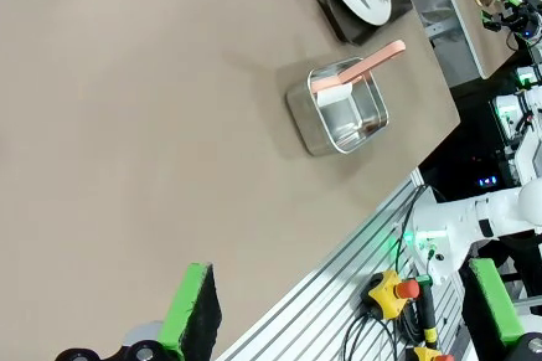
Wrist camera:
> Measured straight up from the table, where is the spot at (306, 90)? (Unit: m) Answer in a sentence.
Its height is 0.051 meters.
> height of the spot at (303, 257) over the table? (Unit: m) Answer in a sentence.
It's 0.000 meters up.
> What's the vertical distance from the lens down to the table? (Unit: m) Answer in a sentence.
The camera is at 0.408 meters.
